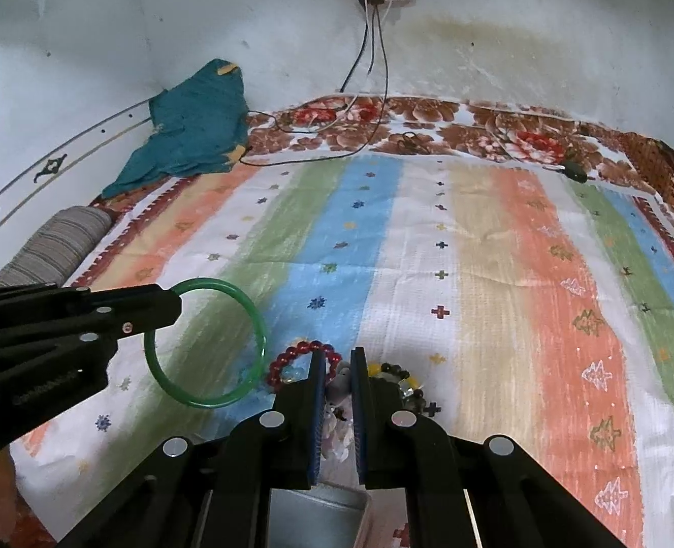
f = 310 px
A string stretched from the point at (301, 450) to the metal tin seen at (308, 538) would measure 0.18 m.
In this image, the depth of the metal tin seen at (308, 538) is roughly 0.17 m.
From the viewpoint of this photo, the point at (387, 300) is 0.36 m away.
